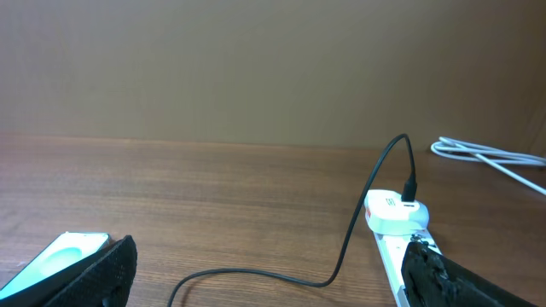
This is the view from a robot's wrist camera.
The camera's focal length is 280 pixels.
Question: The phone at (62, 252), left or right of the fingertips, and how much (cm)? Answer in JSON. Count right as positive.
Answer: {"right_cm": -25}

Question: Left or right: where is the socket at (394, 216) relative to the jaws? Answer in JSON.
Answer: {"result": "right"}

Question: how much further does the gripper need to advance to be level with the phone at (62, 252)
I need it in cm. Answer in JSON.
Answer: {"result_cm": 17}

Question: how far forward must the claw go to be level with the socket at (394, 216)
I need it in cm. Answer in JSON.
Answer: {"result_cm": 20}

